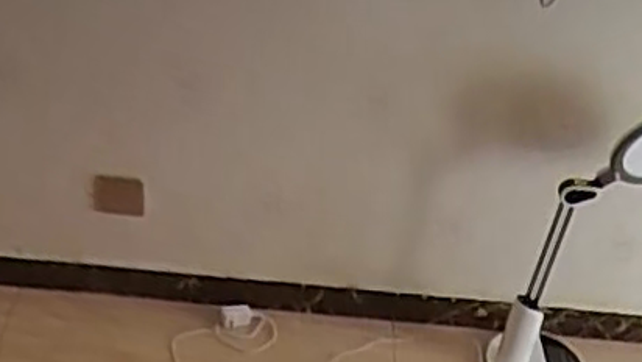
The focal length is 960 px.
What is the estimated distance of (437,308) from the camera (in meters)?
1.961

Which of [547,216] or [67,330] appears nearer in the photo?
[547,216]

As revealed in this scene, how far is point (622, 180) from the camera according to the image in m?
1.617

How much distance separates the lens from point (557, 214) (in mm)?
1688

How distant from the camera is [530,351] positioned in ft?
5.881

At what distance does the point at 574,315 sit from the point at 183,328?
2.568 feet

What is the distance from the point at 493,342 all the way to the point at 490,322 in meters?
0.044

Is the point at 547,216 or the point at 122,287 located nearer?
the point at 547,216

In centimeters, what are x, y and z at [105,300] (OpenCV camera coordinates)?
(-43.2, 23.9, 190.6)

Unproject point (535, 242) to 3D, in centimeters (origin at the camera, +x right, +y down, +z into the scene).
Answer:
(40.3, 11.6, 179.8)

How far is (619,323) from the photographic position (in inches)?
75.44

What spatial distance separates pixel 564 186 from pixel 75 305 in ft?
3.194

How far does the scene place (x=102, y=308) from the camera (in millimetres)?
1901

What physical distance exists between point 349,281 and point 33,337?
0.637 metres

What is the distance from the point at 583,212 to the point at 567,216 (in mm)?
89

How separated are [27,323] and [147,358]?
0.807 ft

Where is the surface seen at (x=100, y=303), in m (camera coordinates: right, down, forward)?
(-0.442, 0.245, 1.905)

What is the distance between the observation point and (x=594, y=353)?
1874mm

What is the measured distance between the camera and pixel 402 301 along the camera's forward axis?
1963 mm

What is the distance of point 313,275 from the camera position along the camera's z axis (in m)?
1.915

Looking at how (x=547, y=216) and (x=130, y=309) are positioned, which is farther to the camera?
(x=130, y=309)
